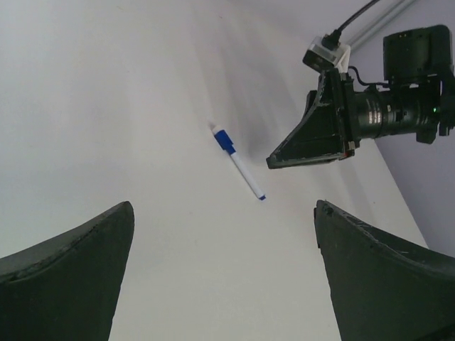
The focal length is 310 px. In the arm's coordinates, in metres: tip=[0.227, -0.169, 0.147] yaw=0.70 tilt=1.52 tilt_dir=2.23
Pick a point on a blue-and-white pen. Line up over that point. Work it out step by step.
Blue-and-white pen: at (225, 142)
Where the gripper would land: (116, 279)
Error right in the picture ≈ 0.099 m
Error up in the picture ≈ 0.189 m
Picture right, in the arm's axes = (cos(yaw), sin(yaw)) = (cos(0.70), sin(0.70)) = (0.765, 0.644)
Picture up, in the arm's axes = (-sin(yaw), cos(yaw)) = (-0.644, 0.765)
Move = error right × picture right + error up × picture up = 0.099 × (0.765, 0.644) + 0.189 × (-0.644, 0.765) = (-0.046, 0.208) m
Goal = tip + move = (0.227, -0.169) + (-0.046, 0.208) = (0.181, 0.039) m
Length of the move = √((-0.046)² + 0.208²) = 0.213 m
Lined up before the move (within 0.02 m)? 0.213 ≥ 0.02, so no
